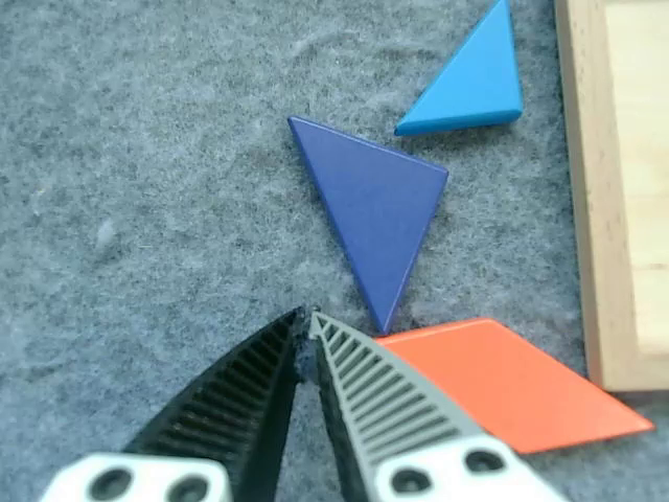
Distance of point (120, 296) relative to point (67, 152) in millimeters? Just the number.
48

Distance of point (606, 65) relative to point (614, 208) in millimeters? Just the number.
38

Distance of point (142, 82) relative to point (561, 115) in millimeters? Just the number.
124

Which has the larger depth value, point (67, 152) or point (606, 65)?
point (67, 152)

